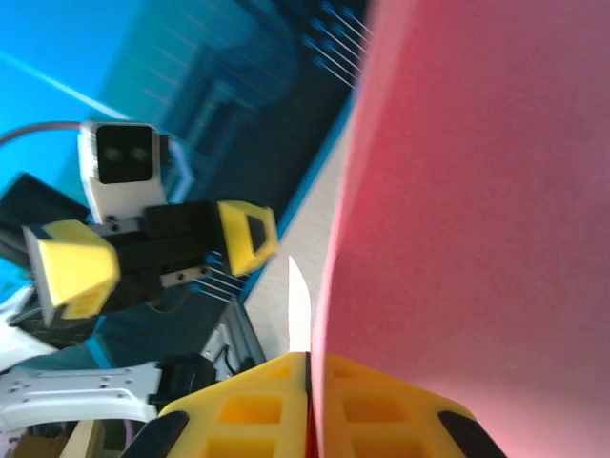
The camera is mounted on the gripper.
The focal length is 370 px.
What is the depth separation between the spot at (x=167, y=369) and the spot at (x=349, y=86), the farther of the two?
about 12.0 in
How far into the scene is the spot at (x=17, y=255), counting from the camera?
about 11.7 in
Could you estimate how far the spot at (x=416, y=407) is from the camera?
about 2.5 in
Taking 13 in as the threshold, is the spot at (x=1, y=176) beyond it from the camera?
yes
